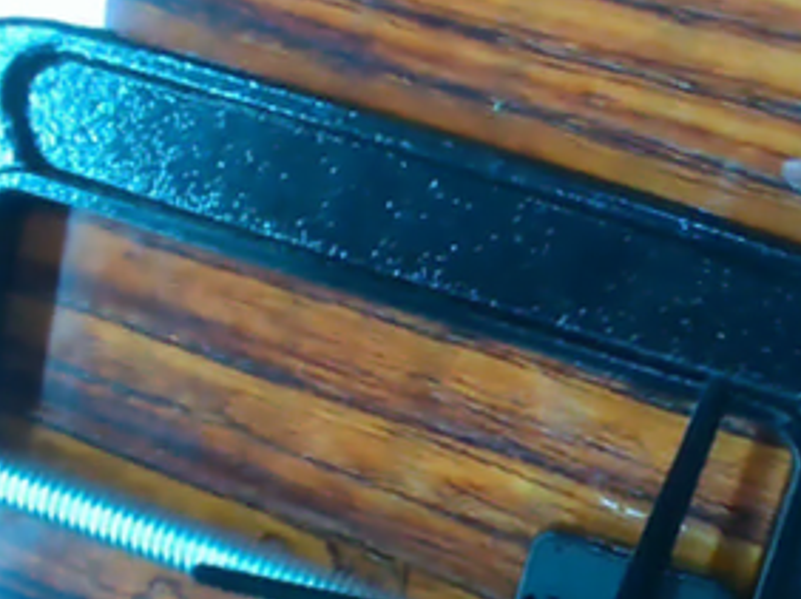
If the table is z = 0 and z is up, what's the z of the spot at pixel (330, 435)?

0.0 cm

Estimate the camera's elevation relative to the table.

32.7 cm

